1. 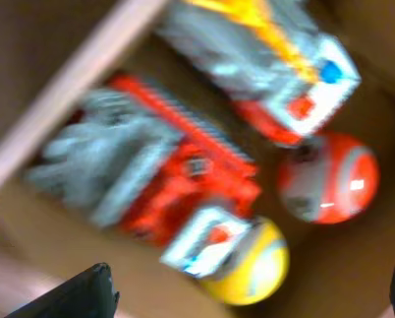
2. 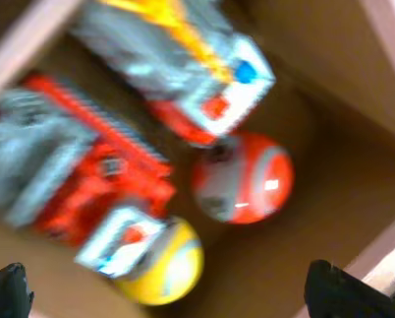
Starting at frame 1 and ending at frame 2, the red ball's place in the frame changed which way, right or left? left
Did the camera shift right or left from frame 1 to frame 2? right
